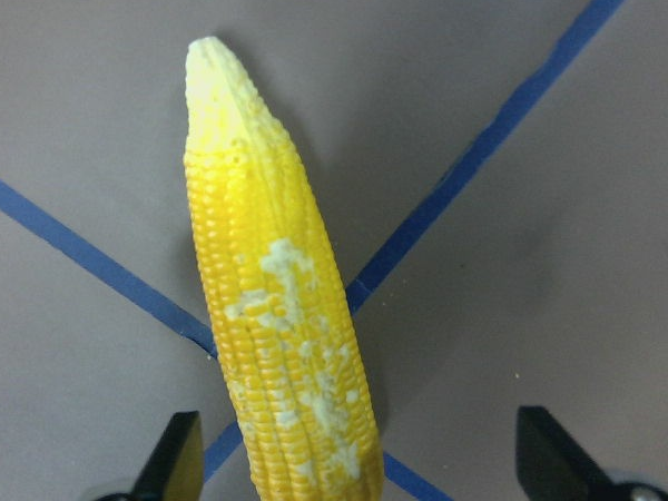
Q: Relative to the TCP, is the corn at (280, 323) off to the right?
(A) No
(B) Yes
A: A
